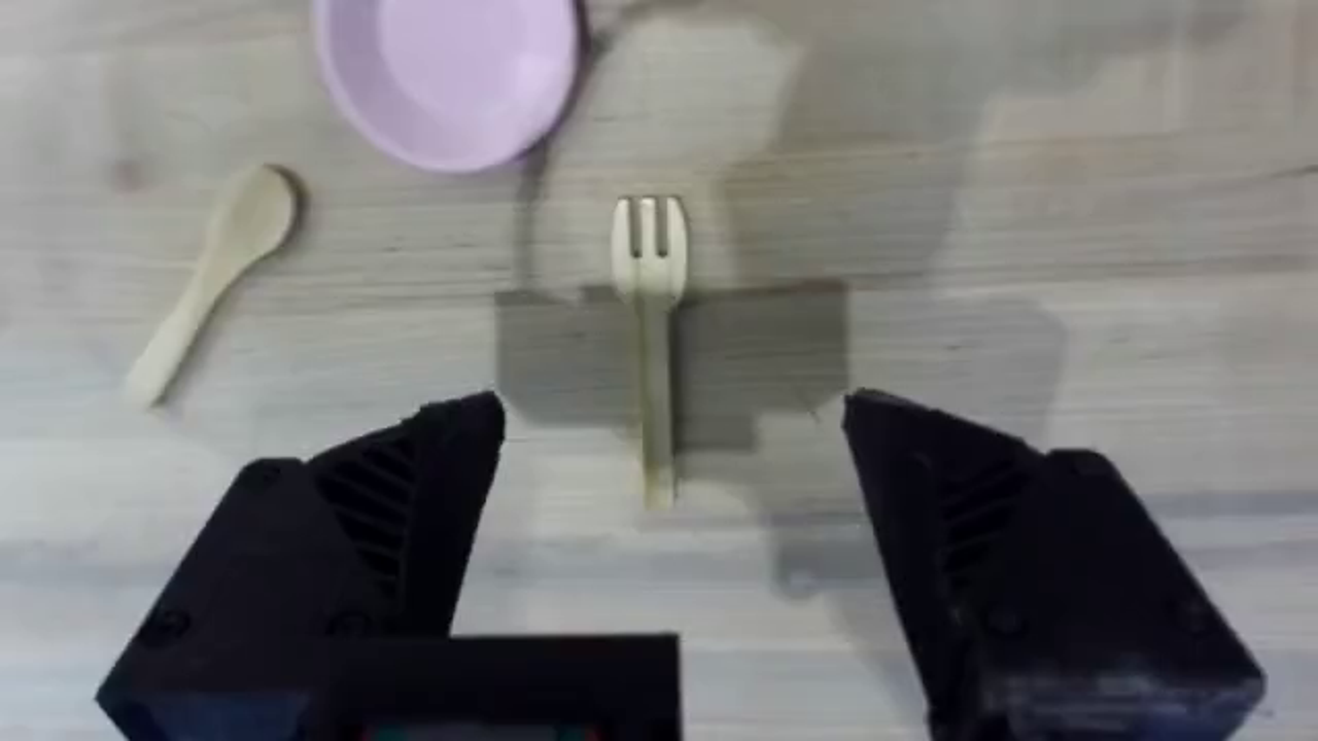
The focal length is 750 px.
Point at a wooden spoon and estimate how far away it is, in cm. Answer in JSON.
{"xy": [206, 278], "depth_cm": 26.3}
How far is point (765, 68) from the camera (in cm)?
22.9
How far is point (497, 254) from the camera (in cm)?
25.5
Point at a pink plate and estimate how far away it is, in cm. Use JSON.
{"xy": [447, 75], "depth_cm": 23.3}
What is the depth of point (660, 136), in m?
0.239
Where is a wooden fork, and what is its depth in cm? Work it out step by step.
Pixel: (649, 328)
Edge pixels: (649, 196), (649, 507)
Size in the image = 507 − 196 = 311 px
Real size ≈ 11.4 cm
Depth = focal length × real size ÷ size in the image = 750 × 11.4 ÷ 311 = 27.5 cm
